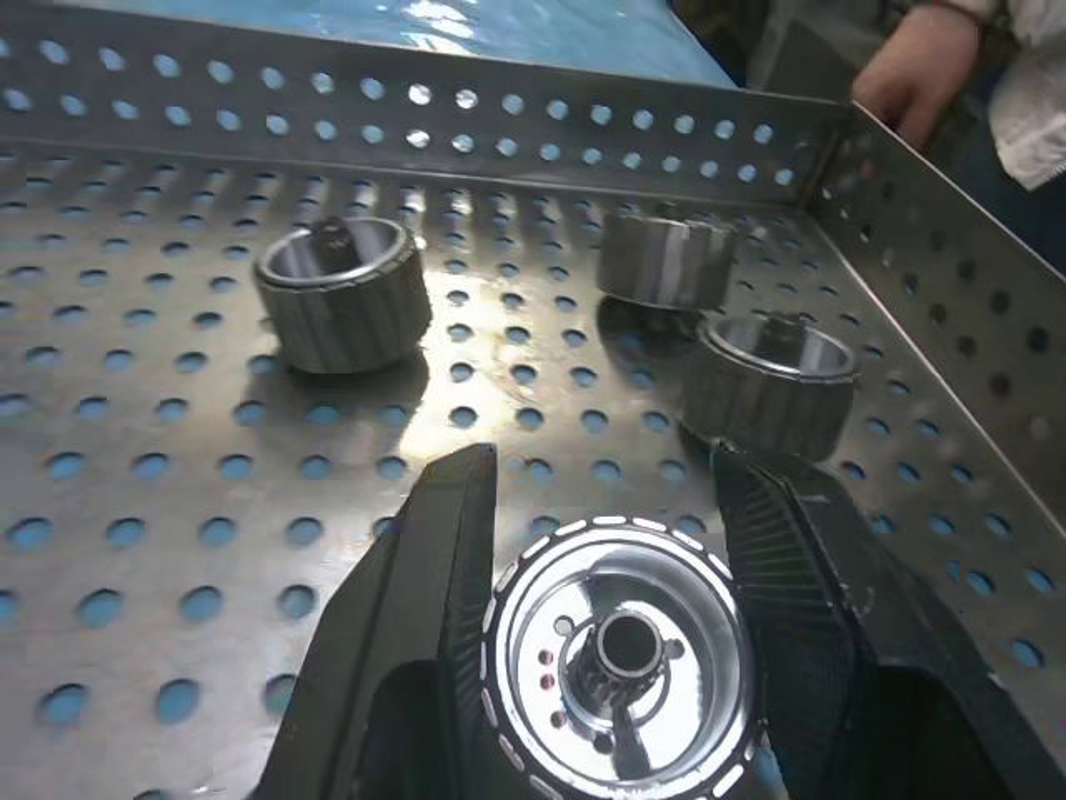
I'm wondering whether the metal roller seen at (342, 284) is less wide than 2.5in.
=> yes
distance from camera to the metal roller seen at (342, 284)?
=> Looks like 5.4in.
